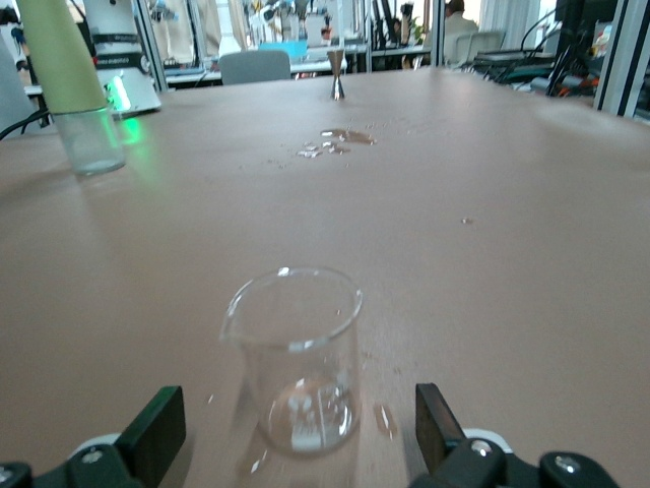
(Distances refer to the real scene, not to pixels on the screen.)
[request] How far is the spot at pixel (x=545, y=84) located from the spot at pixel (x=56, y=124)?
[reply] About 96.6 cm
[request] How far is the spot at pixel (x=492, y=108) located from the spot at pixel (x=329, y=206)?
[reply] About 54.9 cm
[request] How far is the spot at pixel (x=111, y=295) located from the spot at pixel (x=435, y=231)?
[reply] About 24.6 cm
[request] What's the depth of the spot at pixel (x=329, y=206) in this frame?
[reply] About 38.0 cm
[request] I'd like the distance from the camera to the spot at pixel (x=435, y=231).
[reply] About 31.8 cm
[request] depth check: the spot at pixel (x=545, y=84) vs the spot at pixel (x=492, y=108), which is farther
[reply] The spot at pixel (x=545, y=84)
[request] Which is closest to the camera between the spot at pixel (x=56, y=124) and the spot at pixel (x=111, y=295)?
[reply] The spot at pixel (x=111, y=295)
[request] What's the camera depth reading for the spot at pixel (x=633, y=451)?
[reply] About 14.7 cm
